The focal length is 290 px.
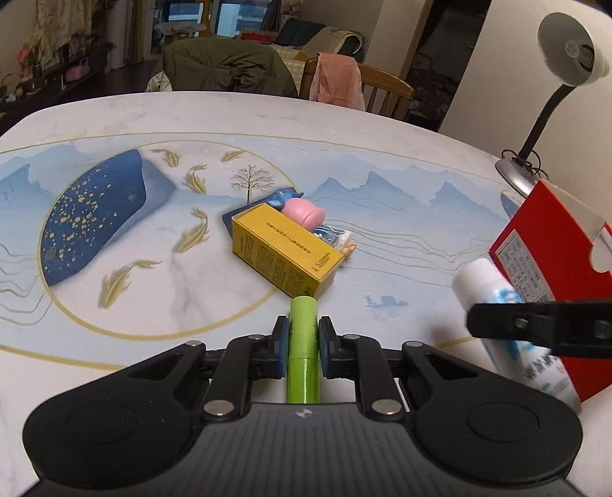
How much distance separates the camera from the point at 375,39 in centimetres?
152.8

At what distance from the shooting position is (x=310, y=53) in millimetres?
1914

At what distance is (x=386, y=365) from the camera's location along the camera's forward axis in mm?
81

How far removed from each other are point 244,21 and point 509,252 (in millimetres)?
4859

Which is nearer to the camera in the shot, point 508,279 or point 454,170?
point 508,279

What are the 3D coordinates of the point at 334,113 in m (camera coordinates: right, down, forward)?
(0.056, -0.255, 0.470)

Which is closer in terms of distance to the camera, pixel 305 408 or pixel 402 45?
pixel 305 408

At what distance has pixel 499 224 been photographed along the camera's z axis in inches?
13.71

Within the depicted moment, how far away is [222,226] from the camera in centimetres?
22.6

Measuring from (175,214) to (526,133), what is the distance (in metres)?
1.014

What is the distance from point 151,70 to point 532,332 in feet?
14.195

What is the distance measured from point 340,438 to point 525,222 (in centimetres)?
29.9

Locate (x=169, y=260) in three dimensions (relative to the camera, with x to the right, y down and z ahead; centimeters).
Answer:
(-9.6, 0.4, 19.2)

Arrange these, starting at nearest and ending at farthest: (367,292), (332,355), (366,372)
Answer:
(366,372), (332,355), (367,292)

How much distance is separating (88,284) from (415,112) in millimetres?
3594

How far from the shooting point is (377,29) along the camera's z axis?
147.2 cm

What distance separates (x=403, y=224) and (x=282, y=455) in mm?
269

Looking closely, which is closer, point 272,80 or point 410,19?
point 272,80

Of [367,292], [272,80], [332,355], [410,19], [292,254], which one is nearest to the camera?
[332,355]

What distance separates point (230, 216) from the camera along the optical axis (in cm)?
23.5

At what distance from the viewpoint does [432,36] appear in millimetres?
3294

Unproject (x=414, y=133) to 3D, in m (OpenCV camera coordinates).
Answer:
(0.222, -0.243, 0.507)

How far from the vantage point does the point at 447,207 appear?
0.333 meters
